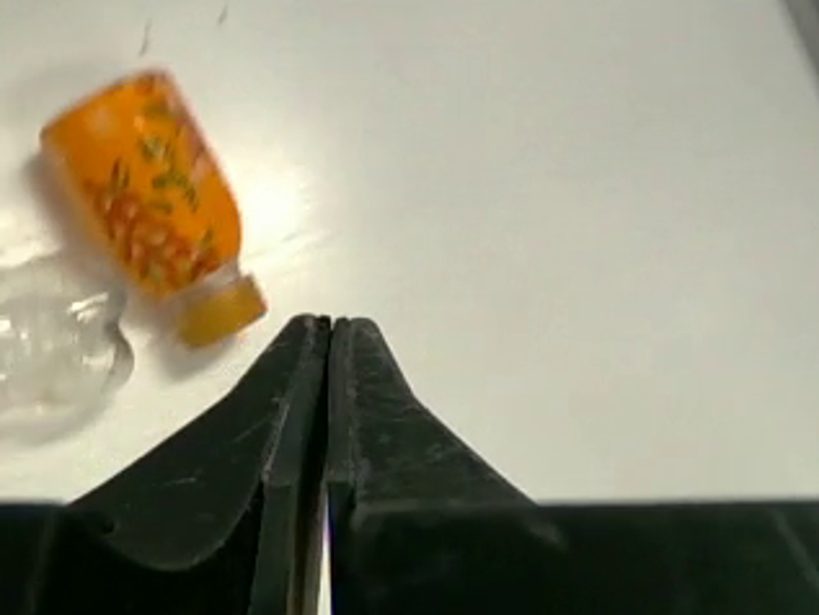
Q: Give me the width of the orange-filled bottle, please. Report lengths in mm. Reply in plain English.
A: Approximately 58 mm.
Q: How far does the orange-filled bottle extend at its longest (mm)? Reply in plain English.
A: That's around 113 mm.
Q: distance from the orange-filled bottle at (130, 158) to the gold cap at (220, 313) (mm)? Reply in plain English.
A: It's about 75 mm.
Q: I'd like the distance from the camera to the gold cap. Report lengths in mm. Reply in plain English.
A: Maybe 428 mm.
